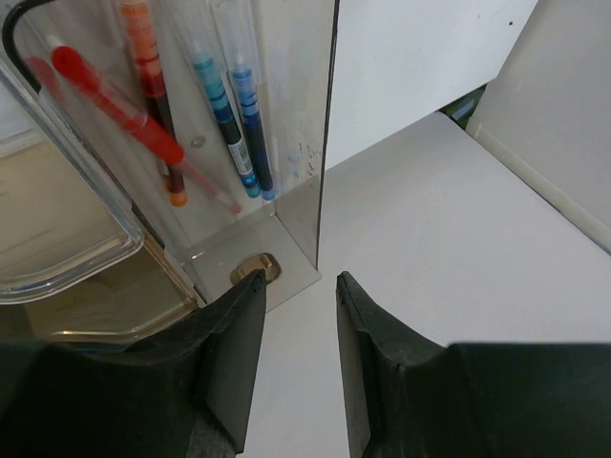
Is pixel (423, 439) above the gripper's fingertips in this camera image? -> No.
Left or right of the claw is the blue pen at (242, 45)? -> It's left for the blue pen at (242, 45).
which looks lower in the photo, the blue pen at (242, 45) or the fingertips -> In the photo, the fingertips appear lower than the blue pen at (242, 45).
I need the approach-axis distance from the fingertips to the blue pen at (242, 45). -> About 0.081 metres, forward only.
